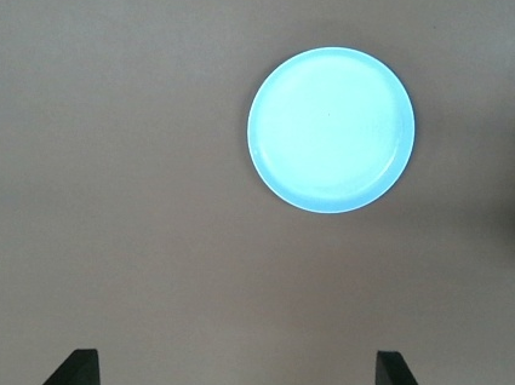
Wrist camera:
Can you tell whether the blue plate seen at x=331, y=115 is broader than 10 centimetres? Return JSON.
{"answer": true}
